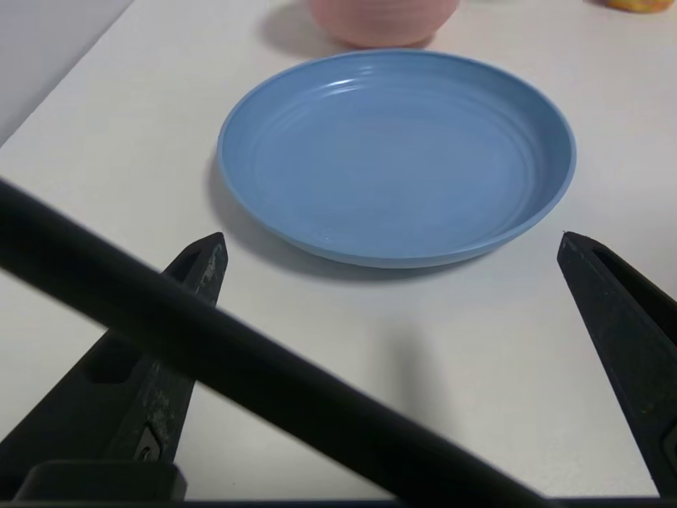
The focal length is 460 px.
Q1. Estimate depth: the blue plate at (x=395, y=155). I need it in cm.
A1. I'd say 28.4 cm.

Q2. Between the surface at (x=382, y=88) and the surface at (x=535, y=364), which is at greater depth?
A2. The surface at (x=382, y=88), by depth.

Q3. Which has the larger distance to the camera, the surface at (x=492, y=224) or the surface at (x=195, y=188)?
A3. The surface at (x=195, y=188) is deeper.

Q4. Work out how far the surface at (x=297, y=458) is from the camera's viewpoint. I need it in cm.
A4. That's 17.1 cm.

